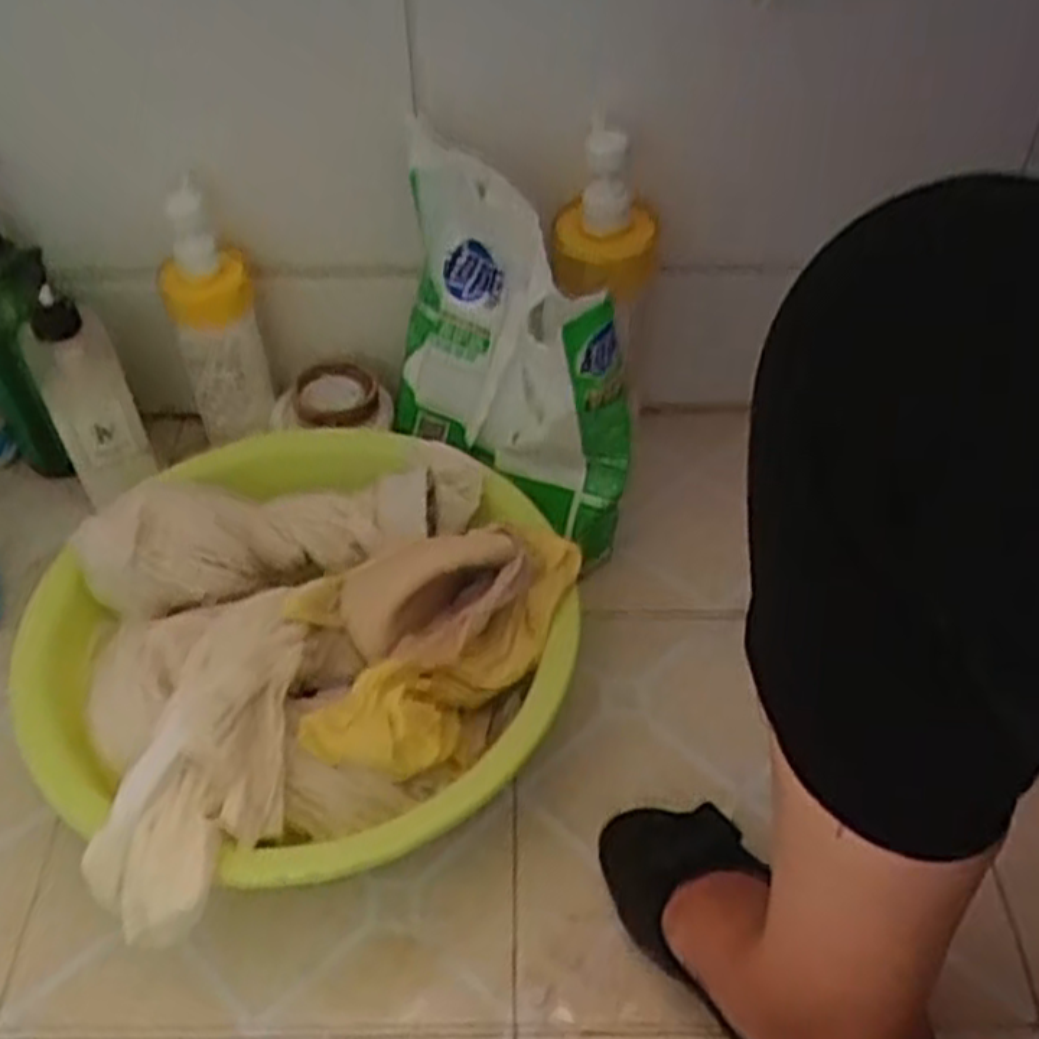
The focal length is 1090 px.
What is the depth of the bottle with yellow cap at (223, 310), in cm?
86.8
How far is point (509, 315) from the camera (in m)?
0.755
